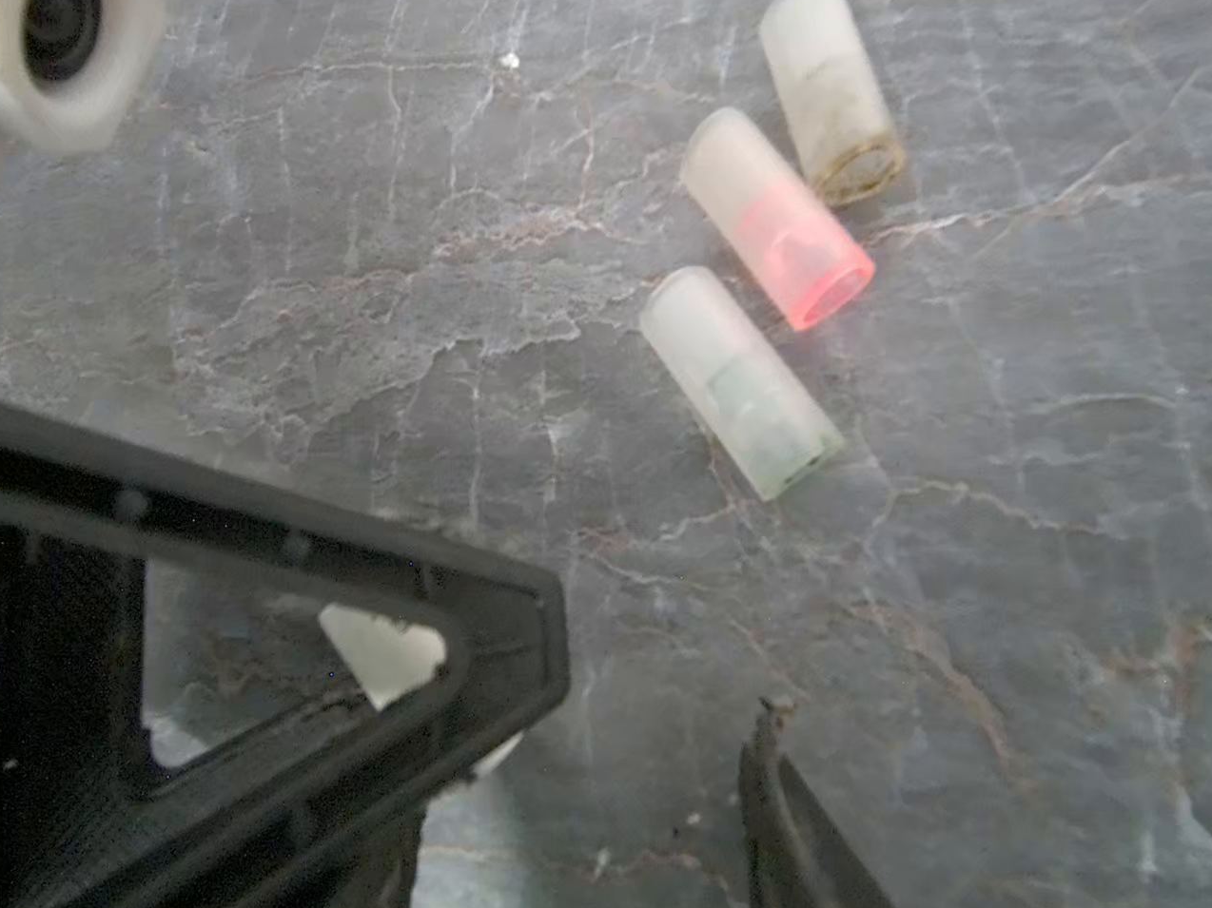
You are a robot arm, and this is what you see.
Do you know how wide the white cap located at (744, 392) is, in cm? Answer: It's about 1.5 cm across.
